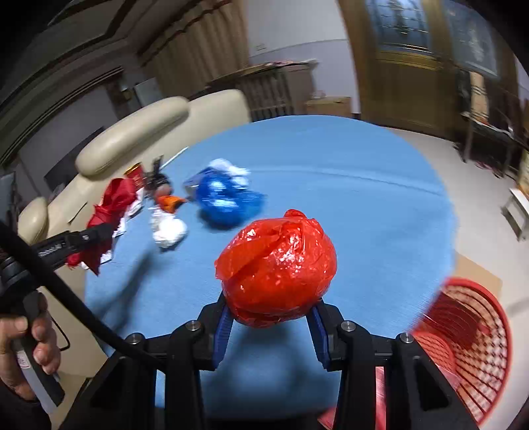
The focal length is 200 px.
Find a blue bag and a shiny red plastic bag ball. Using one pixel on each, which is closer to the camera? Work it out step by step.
Blue bag: pixel (225, 202), depth: about 28.1 cm
Shiny red plastic bag ball: pixel (276, 270), depth: about 8.5 cm
Compare the depths: 8.5 < 28.1
Answer: shiny red plastic bag ball
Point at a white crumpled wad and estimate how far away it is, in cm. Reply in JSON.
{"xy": [169, 230], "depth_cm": 29.2}
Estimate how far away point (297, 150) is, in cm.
44.4
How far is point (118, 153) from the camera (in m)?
0.533
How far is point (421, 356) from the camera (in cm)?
5.0
